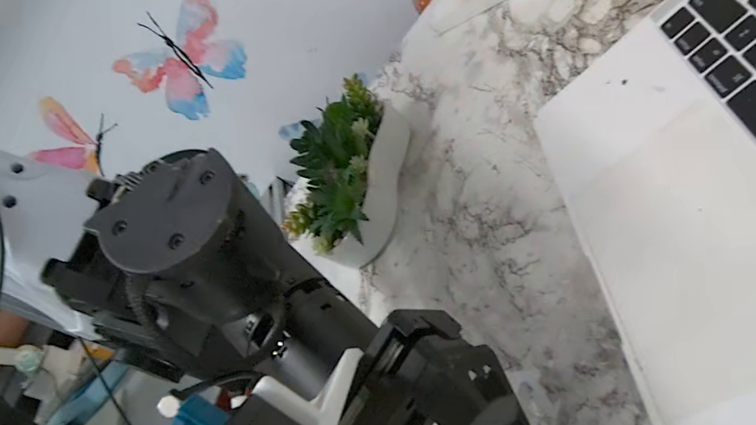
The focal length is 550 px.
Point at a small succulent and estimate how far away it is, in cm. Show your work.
Pixel: (331, 149)
Edges: (317, 246), (340, 97)
Apparent size = √((340 − 317)² + (246 − 97)²) = 151 px
Real size ≈ 13.4 cm
Distance = focal length × real size ÷ apparent size = 550 × 13.4 ÷ 151 = 48.8 cm
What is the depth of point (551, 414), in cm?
27.5
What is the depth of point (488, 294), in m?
0.346
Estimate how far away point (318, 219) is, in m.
0.453
